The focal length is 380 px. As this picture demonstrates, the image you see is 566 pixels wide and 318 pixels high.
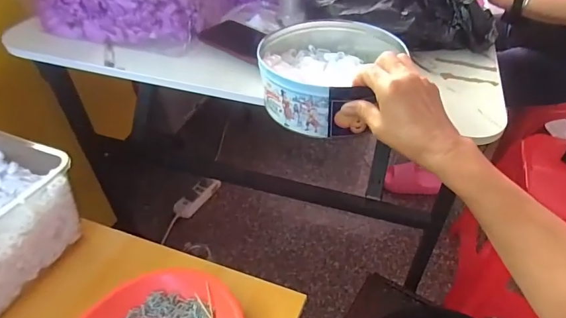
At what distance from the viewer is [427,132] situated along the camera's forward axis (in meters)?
0.345

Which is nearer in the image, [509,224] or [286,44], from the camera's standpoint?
[509,224]

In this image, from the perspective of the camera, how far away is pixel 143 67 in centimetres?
60.8

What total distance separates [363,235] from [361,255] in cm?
6.8

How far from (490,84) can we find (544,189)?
0.331 meters

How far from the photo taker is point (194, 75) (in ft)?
1.967

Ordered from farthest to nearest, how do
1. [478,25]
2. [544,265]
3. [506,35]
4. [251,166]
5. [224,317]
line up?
[251,166], [506,35], [478,25], [224,317], [544,265]

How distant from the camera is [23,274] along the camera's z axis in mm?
521

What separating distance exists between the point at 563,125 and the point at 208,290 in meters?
1.349

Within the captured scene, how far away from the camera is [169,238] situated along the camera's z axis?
46.19 inches

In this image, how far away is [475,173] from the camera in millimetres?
327

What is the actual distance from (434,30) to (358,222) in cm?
75.0

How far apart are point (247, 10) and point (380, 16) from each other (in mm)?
268

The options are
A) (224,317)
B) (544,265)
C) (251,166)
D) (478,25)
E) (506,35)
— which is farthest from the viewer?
(251,166)

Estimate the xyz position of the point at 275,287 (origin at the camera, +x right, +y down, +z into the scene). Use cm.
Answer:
(-0.7, 17.3, 52.7)

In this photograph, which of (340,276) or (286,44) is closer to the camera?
(286,44)

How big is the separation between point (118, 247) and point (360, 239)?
0.770 metres

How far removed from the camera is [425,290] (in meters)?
1.040

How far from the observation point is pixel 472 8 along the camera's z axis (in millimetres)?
579

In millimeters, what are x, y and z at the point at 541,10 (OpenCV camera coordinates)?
(616, -354, 805)

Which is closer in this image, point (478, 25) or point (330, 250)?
point (478, 25)

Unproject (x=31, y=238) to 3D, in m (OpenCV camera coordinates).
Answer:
(-0.289, 0.091, 0.502)

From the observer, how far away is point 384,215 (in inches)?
26.39
